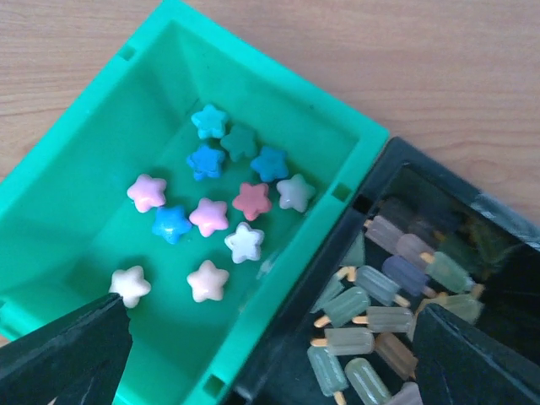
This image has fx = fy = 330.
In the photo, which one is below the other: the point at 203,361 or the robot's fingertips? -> The point at 203,361.
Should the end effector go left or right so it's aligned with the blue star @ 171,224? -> Left.
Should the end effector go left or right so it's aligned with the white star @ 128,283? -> Left.
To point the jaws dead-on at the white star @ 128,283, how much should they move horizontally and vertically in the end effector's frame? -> Left by 8.4 cm, then down by 5.3 cm.
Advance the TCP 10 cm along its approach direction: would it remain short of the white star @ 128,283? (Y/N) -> N.
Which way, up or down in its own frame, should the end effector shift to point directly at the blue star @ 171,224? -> Down.
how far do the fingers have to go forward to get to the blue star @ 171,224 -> 10.0 cm.
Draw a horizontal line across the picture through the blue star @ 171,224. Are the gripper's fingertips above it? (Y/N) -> N.
